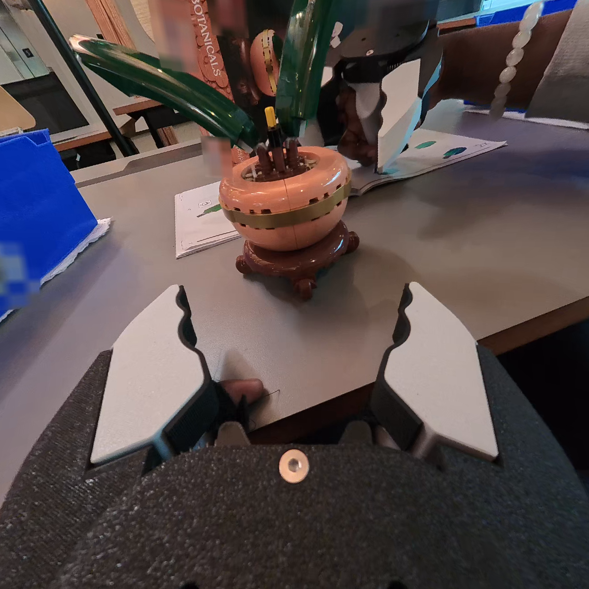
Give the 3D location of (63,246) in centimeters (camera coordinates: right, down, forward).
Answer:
(-25.1, -5.2, 26.8)

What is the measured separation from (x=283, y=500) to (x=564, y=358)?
0.23 metres

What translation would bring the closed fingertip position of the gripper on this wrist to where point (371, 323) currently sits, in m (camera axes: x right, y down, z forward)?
(0.045, 0.026, 0.001)

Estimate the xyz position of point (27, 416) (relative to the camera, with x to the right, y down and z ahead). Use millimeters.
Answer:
(-150, 69, 139)

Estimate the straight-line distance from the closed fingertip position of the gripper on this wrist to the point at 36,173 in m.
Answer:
0.29

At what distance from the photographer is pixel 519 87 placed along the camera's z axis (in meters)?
0.21

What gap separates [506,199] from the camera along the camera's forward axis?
0.21 meters

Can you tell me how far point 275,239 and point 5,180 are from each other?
259mm

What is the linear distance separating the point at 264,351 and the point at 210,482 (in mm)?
96

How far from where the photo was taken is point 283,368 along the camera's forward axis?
5.27 inches

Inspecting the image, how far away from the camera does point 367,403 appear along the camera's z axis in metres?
0.12

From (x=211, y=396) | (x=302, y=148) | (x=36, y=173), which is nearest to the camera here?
(x=211, y=396)

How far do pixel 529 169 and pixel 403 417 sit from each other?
12.12 inches

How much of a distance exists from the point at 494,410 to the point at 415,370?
20 mm

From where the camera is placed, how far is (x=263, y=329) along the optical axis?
155mm

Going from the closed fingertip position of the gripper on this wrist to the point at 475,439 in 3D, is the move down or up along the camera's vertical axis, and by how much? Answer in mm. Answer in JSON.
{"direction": "down", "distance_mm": 42}

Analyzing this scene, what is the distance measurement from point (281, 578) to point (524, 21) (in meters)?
0.34

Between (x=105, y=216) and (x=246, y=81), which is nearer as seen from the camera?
(x=246, y=81)

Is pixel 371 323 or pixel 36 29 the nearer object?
pixel 371 323

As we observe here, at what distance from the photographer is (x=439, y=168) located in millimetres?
277

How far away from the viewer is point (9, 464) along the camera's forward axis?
4.77 inches

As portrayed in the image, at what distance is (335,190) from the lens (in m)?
0.13

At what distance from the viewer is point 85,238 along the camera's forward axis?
299mm

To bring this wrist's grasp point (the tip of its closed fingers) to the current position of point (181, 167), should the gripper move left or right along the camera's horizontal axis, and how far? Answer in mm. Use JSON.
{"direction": "left", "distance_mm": 214}

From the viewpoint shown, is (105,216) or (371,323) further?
(105,216)

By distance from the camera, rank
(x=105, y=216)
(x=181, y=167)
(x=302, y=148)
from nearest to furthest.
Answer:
(x=302, y=148), (x=105, y=216), (x=181, y=167)

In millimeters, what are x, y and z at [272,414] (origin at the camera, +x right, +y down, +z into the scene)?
(-11, 57, 117)
